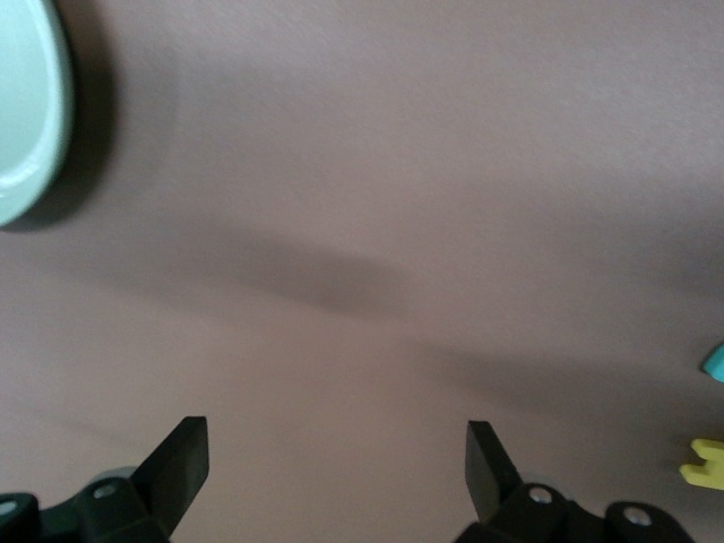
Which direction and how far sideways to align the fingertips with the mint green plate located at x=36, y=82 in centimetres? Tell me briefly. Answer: 17.5 cm left or so.
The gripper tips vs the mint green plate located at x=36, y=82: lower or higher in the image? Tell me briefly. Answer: The gripper tips are lower in the image.
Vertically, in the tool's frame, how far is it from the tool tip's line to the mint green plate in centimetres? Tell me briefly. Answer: About 16.4 cm up.
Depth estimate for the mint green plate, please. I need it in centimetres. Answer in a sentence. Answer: The camera is 24.5 cm from the mint green plate.
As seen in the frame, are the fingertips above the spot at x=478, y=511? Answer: Yes.
